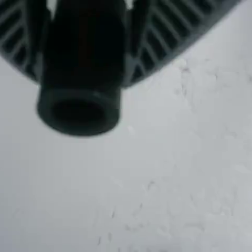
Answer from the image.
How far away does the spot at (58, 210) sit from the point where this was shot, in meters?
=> The depth is 0.289 m.
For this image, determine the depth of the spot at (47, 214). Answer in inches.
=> That's 11.4 in.
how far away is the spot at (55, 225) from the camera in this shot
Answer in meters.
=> It's about 0.288 m away.
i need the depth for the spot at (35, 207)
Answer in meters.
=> Somewhere near 0.293 m.
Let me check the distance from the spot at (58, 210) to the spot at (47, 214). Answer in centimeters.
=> approx 1.3 cm
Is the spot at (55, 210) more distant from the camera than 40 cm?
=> no
